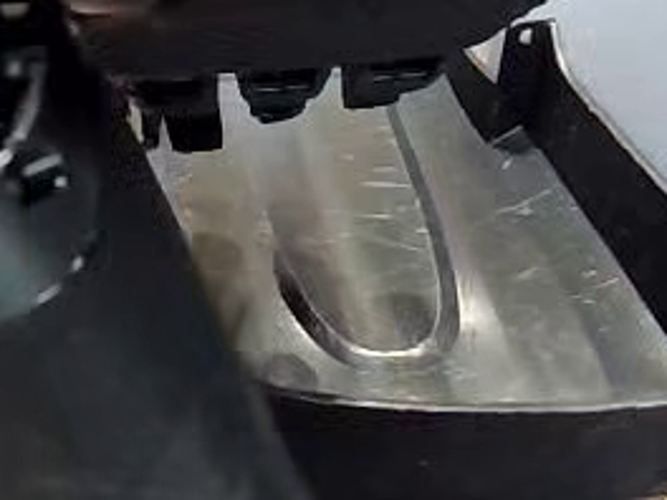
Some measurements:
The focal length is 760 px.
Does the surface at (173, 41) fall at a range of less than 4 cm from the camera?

No.

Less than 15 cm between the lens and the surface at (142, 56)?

Yes.

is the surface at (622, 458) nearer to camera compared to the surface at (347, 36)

No.

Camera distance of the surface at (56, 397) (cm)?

Approximately 5.7 cm.

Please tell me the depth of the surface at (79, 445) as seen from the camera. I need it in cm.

Approximately 6.0 cm.

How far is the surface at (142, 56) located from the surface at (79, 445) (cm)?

Approximately 3.4 cm.

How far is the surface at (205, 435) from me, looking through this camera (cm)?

Approximately 6.8 cm.

